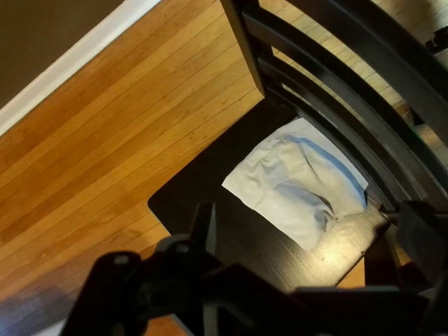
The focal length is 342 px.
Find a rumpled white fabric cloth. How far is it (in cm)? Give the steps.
Position in the image: (288, 182)
Edges: (257, 146), (333, 218)
Apparent size = √((333 - 257)² + (218 - 146)²) = 105 px
Real size ≈ 22.8 cm
Depth = focal length · real size / apparent size = 342 · 22.8 / 105 = 74.3 cm
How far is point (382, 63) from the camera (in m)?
0.274
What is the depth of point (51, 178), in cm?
161.7
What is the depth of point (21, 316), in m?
1.721
